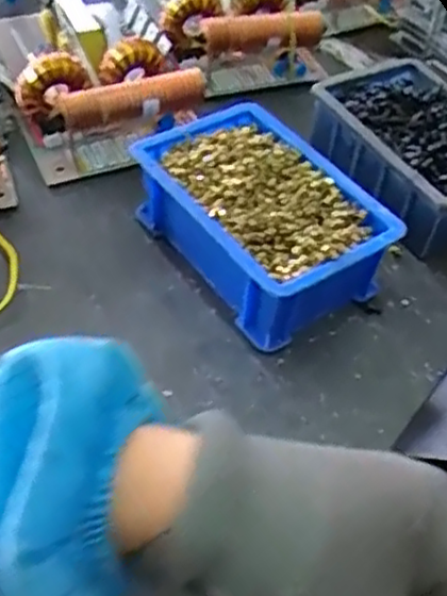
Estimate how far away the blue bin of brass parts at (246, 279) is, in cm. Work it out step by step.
Endpoints: (175, 126), (342, 306)
Real size ≈ 15.2 cm
Size in pixels = √((342 - 175)² + (306 - 126)²) = 246 px
Focal length ≈ 730 px
Distance = focal length · real size / size in pixels = 730 · 15.2 / 246 = 45.1 cm
